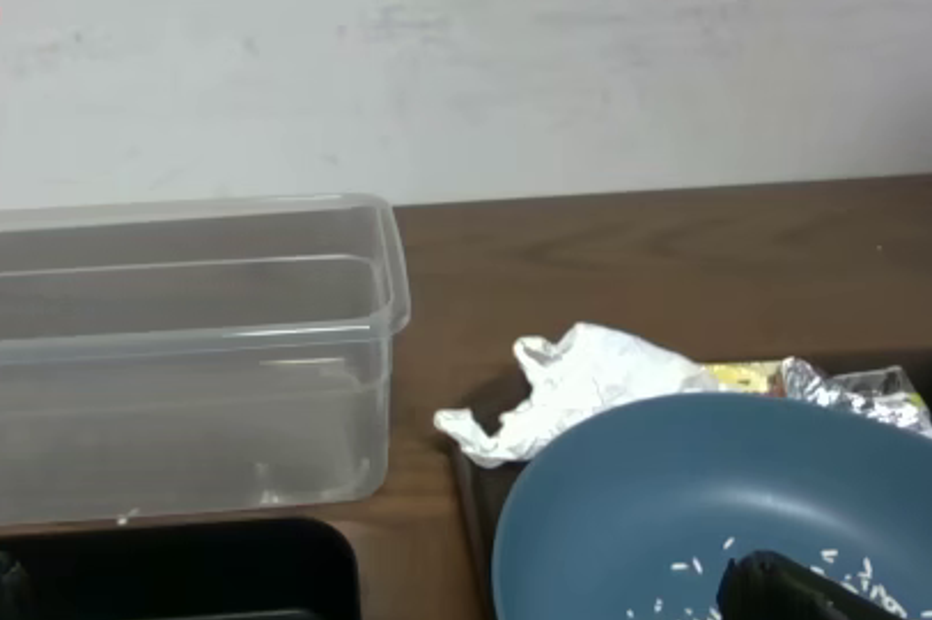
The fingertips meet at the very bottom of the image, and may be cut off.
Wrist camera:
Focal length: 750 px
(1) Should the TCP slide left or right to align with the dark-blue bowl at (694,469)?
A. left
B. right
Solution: B.
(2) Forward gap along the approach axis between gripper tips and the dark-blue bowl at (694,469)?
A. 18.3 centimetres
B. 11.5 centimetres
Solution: A.
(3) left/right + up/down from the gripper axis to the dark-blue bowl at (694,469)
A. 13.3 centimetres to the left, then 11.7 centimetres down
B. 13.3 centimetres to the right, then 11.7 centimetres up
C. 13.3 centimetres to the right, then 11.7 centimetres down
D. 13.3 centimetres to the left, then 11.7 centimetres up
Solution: C.
